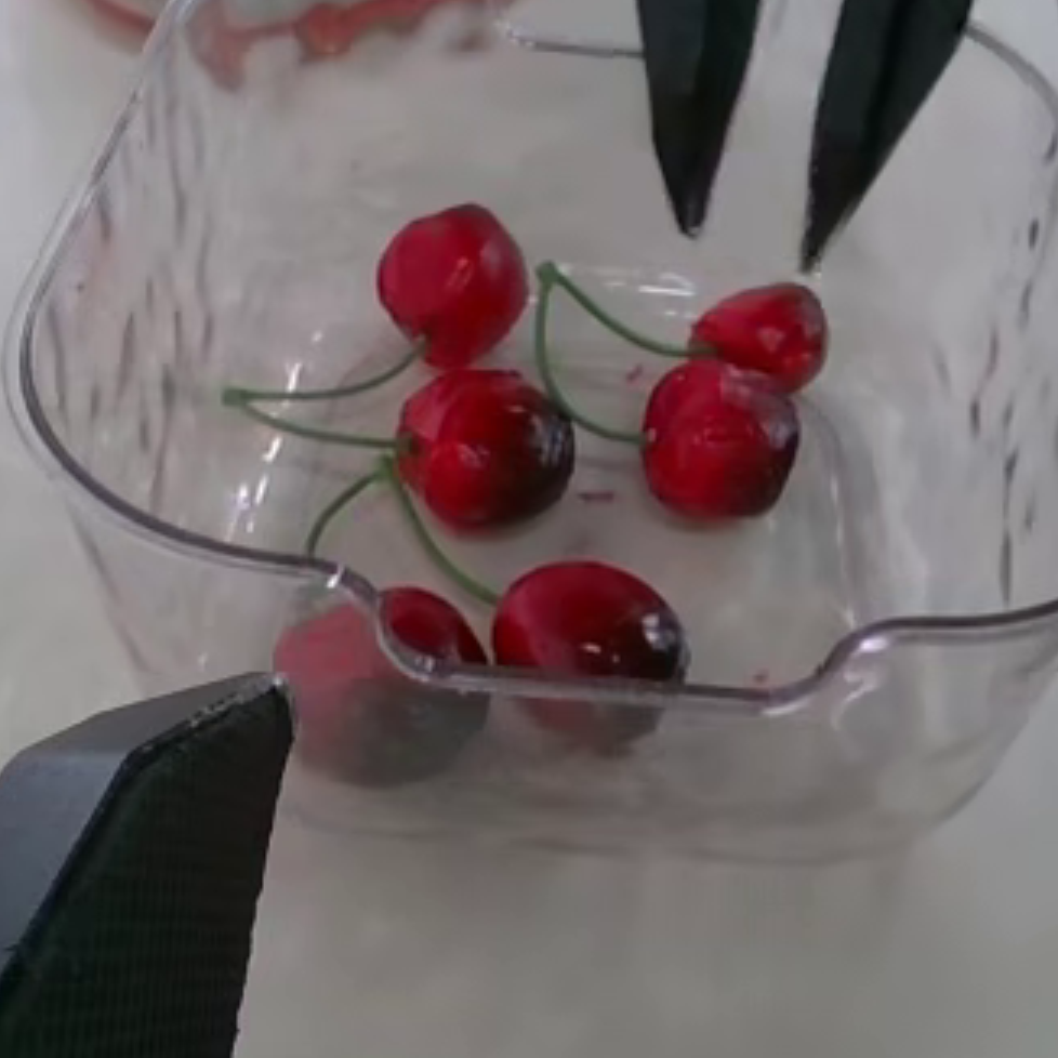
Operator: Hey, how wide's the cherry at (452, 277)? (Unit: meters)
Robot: Somewhere near 0.028 meters.
